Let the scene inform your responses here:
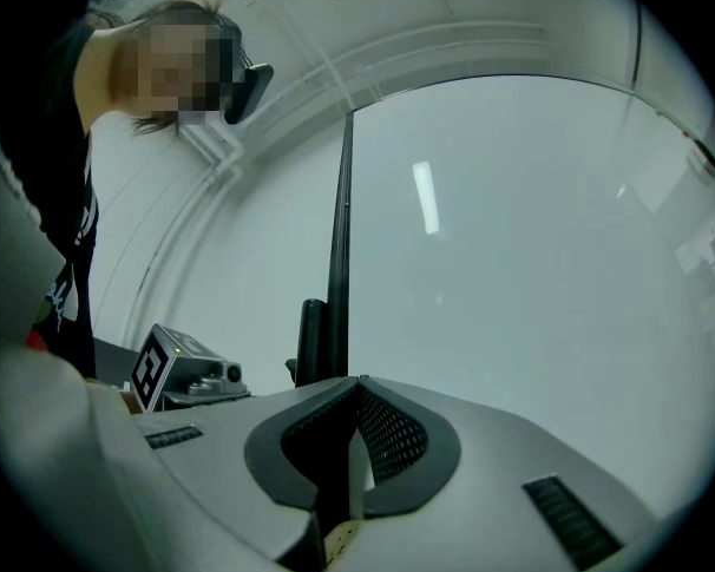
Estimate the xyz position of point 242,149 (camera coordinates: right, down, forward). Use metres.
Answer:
(-0.970, -1.144, 1.124)

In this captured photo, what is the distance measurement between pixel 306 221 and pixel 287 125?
1439mm

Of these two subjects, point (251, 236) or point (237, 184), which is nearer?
point (251, 236)

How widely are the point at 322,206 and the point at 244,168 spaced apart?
5.372 ft

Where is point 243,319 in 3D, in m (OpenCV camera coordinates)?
(-0.525, 0.153, 0.740)

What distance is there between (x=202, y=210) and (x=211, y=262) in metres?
0.464

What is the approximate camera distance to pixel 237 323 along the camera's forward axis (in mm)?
751

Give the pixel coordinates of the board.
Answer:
[515, 281]

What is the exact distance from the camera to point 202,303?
1028mm

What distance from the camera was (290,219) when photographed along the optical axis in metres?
0.892

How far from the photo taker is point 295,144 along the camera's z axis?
5.293ft

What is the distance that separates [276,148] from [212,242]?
129.4cm

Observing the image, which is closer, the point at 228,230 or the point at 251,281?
the point at 251,281

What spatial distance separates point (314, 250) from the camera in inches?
27.80

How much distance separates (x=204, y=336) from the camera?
0.862 m

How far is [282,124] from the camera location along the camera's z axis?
4.327ft

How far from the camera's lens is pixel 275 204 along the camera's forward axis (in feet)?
3.528

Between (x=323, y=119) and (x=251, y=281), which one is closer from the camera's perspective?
(x=251, y=281)
